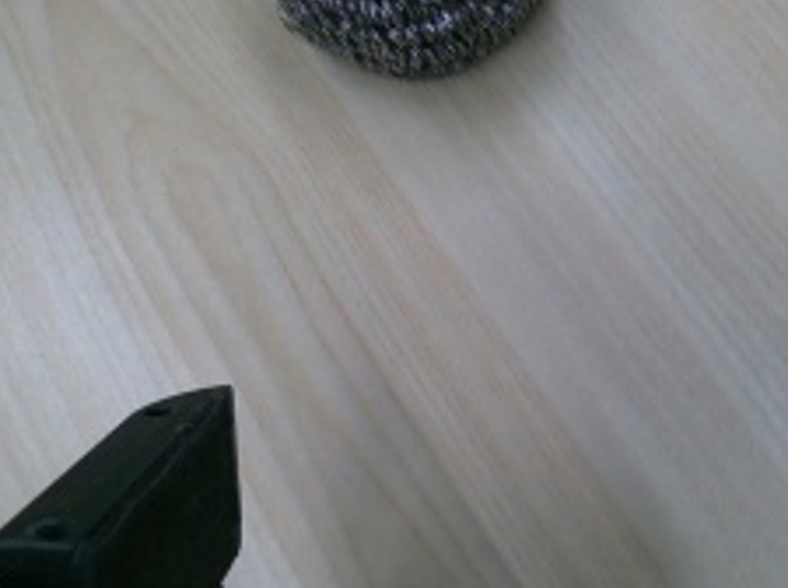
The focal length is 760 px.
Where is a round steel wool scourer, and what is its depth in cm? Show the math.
Location: (408, 12)
Edges: (285, 14), (530, 14)
Apparent size = 530 - 285 = 245 px
Actual size ≈ 4.5 cm
Depth = focal length · actual size / apparent size = 760 · 4.5 / 245 = 14.0 cm
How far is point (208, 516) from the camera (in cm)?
8.6
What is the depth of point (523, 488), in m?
0.137
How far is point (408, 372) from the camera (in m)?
0.142
